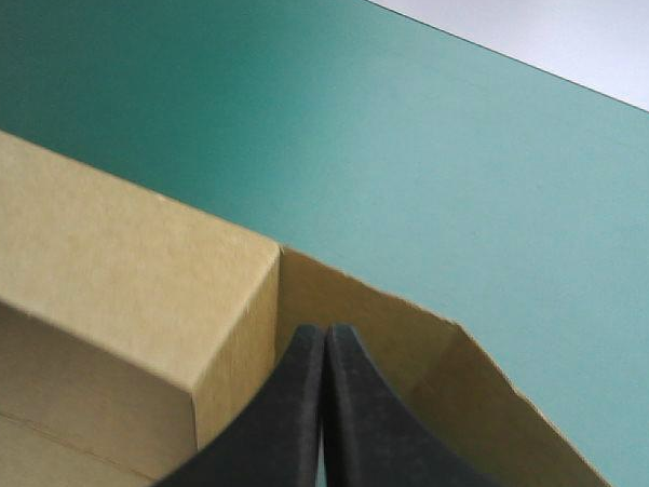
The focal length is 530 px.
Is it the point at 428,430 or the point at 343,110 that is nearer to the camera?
the point at 428,430

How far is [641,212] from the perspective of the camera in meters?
0.51

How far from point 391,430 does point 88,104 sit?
504mm

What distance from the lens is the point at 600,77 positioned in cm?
55.8

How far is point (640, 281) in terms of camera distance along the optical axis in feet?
1.58

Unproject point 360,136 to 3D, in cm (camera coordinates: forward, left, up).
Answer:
(51.3, -3.4, 10.4)

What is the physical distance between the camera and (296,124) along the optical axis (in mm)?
511

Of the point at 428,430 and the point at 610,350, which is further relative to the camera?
the point at 610,350

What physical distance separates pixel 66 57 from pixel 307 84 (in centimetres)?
23.5

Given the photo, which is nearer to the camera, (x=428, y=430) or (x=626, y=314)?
(x=428, y=430)

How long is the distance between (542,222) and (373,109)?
192mm

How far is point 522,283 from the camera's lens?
0.47 metres

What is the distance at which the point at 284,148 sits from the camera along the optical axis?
1.646ft

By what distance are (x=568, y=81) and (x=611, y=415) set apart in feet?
1.07

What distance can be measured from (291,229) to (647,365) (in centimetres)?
31.9

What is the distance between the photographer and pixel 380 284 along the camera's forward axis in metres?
0.46

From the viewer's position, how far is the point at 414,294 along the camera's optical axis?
46.2 cm

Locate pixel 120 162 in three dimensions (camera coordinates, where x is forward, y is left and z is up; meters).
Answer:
(0.482, 0.185, 0.074)

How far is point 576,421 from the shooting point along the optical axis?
1.422 feet

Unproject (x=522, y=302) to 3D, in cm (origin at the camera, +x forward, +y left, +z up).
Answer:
(46.6, -17.0, -5.1)

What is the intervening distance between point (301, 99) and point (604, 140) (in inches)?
11.87
